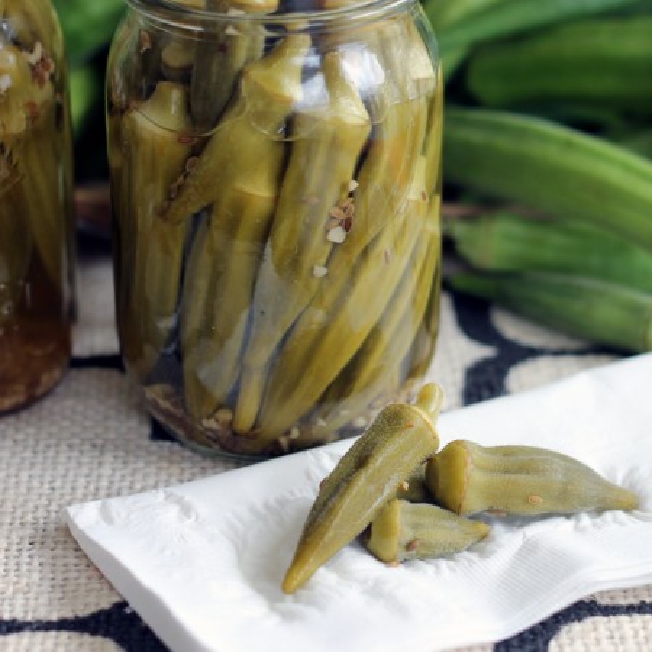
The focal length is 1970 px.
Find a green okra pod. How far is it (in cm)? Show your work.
Position in the image: (519, 481)
Endpoints: (426, 471), (636, 497)
Size in pixels = sqrt((636 - 426)^2 + (497 - 471)^2) = 212 px
Actual size: about 4.8 cm
Distance = focal length * actual size / size in pixels = 1970 * 4.8 / 212 = 44.6 cm
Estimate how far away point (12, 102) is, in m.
0.46
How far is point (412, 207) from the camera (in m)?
0.46
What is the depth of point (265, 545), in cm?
43.8
